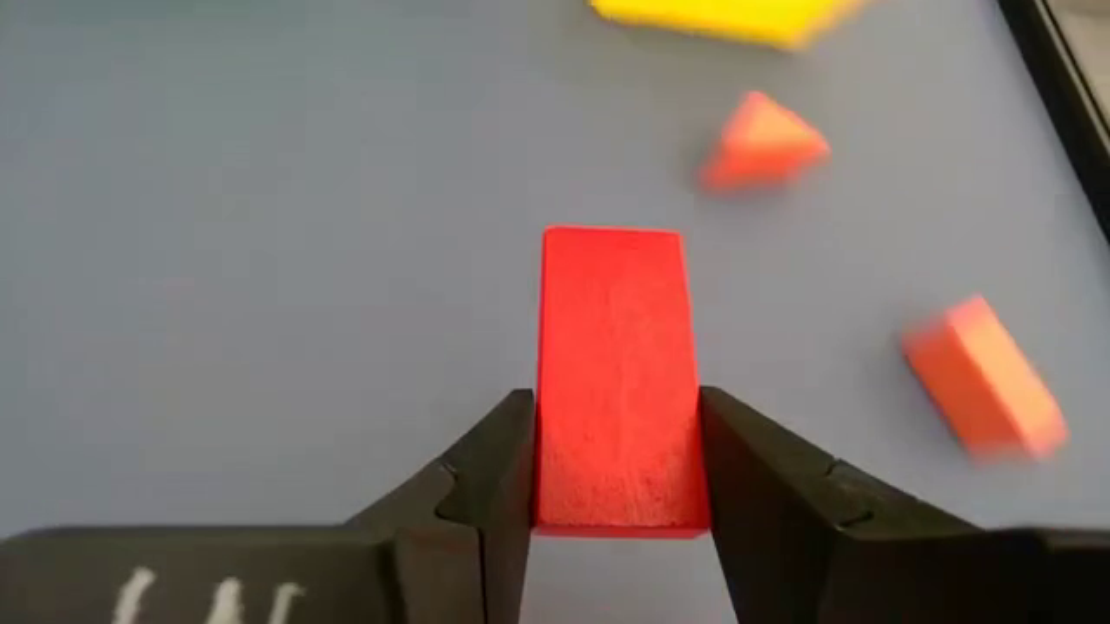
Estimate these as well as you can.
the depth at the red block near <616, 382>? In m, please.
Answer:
Looks like 0.100 m.
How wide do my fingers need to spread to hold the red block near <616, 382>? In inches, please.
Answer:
1.1 in, roughly.
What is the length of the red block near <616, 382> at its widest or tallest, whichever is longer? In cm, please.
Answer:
It measures roughly 5.9 cm.
